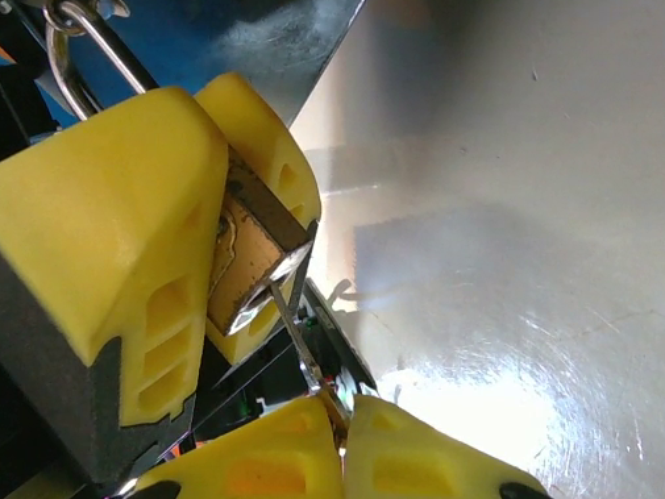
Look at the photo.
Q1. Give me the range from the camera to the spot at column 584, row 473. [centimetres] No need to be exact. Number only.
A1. 14

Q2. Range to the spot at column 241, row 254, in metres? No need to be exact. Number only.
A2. 0.09

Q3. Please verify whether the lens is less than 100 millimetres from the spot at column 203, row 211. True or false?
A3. true

